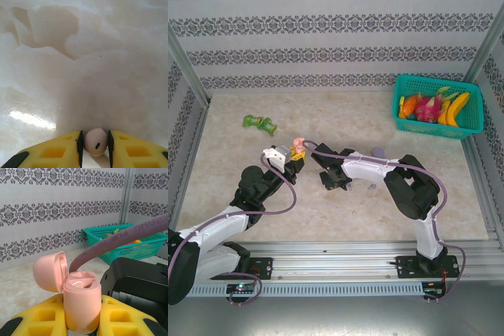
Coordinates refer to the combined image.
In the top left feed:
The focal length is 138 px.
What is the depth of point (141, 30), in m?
0.081
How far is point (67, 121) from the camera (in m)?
0.091
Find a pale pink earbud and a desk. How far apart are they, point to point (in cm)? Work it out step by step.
Pale pink earbud: at (95, 142), depth ≈ 8.8 cm
Desk: at (130, 70), depth ≈ 8.5 cm
Offset across the image ≈ 5.1 cm
Depth offset = 8.8 − 8.5 = 0.3 cm
Total distance = √(offset across the image² + depth offset²) = √(5.1² + 0.3²) = 5.1 cm
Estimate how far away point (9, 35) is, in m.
0.082
